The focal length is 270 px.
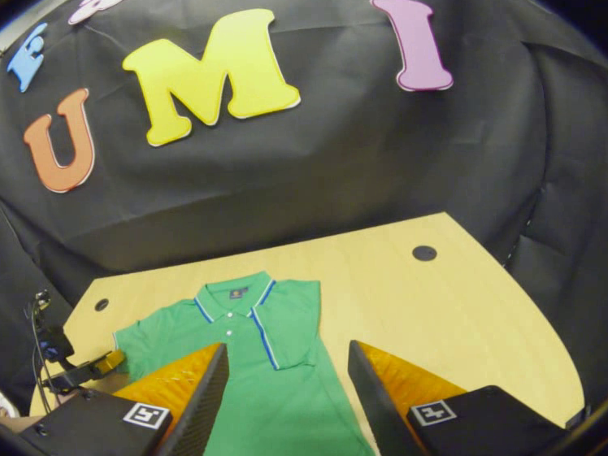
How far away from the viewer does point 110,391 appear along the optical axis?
0.282m

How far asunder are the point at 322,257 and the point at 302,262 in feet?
0.150

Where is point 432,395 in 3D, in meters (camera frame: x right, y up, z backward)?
(0.055, -0.076, -0.075)

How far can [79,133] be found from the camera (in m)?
0.430

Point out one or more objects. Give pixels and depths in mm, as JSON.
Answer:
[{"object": "shirt", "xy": [286, 423], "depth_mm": 256}, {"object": "black cloth wall", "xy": [293, 162], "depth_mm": 545}]

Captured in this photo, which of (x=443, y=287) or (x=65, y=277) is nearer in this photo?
(x=443, y=287)

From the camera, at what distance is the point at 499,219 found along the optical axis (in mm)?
656

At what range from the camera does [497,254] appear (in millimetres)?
735

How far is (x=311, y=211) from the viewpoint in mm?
619

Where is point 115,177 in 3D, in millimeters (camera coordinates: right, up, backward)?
(-460, 150, -510)

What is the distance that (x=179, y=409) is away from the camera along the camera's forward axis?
6.6 cm

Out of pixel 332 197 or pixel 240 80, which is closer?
pixel 240 80

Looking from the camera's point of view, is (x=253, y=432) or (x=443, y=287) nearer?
(x=253, y=432)

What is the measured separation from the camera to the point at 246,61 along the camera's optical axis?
16.82 inches

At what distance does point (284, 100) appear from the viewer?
1.564 ft

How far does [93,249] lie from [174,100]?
1.780 feet

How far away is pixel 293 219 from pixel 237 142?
0.790 feet

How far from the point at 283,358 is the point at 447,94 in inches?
27.98
